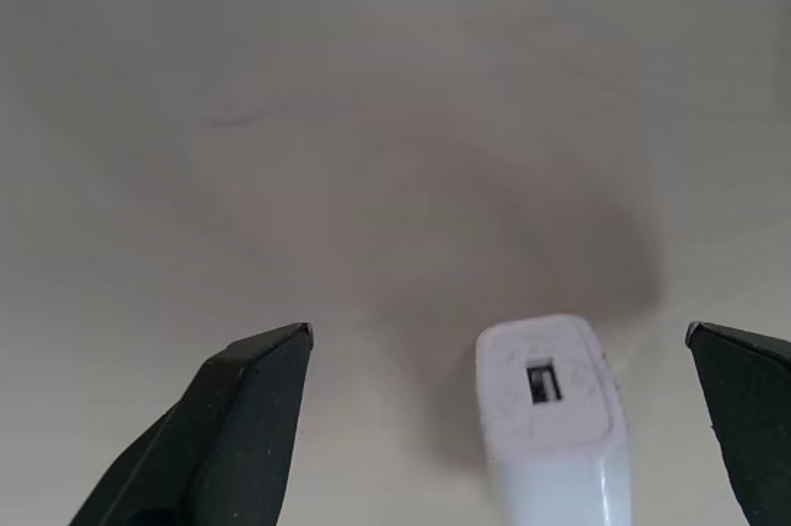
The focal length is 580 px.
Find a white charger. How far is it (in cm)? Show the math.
Position in the image: (556, 459)
Opposite edges: (495, 486), (628, 460)
Size in the image = √((628 − 495)² + (486 − 460)²) = 136 px
Real size ≈ 2.1 cm
Depth = focal length × real size ÷ size in the image = 580 × 2.1 ÷ 136 = 9.0 cm
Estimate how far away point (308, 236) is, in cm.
10.3
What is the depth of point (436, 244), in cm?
10.4
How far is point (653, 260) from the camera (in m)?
0.106
